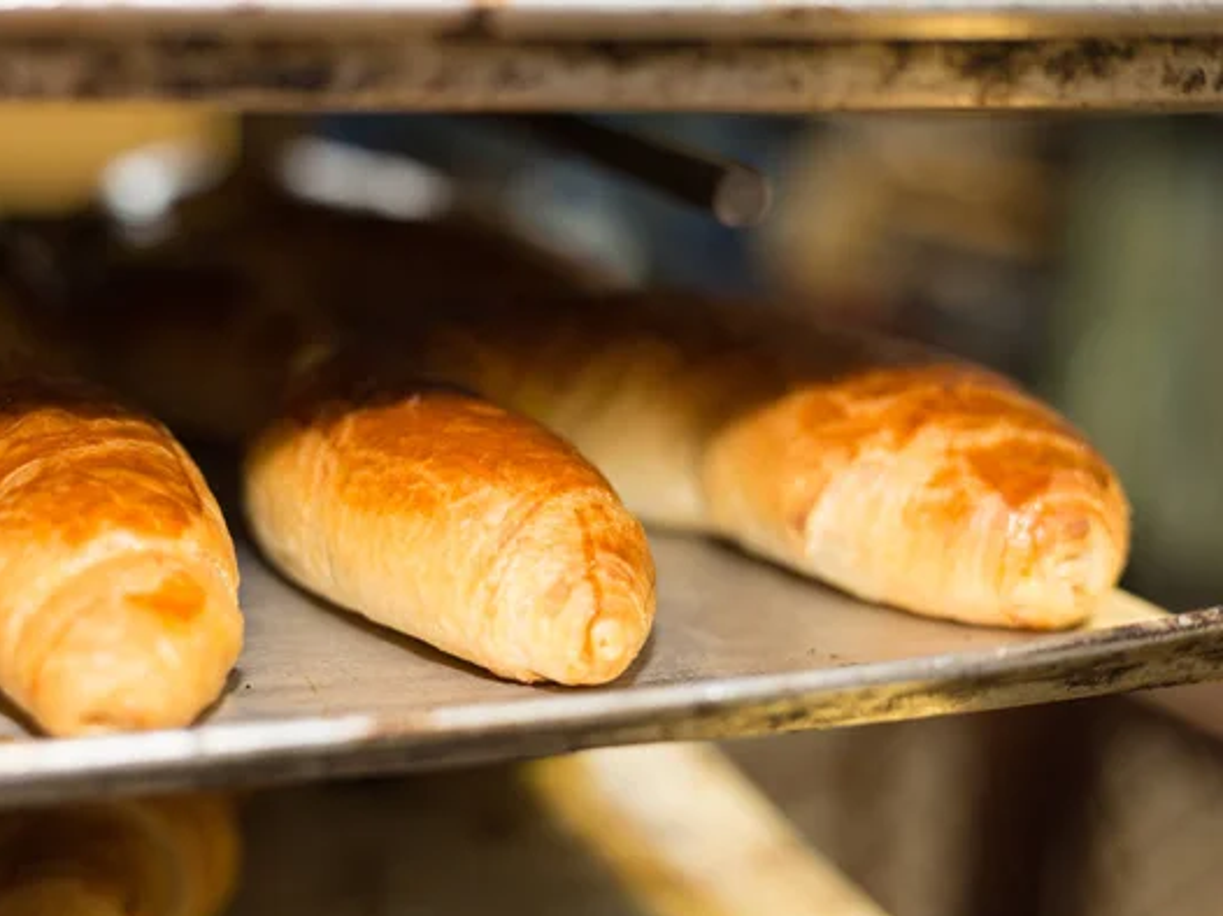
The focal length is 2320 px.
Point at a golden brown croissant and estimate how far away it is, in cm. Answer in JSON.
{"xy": [810, 449], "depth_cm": 37.6}
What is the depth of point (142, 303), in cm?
46.6
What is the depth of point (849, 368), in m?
0.390
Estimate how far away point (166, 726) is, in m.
0.304
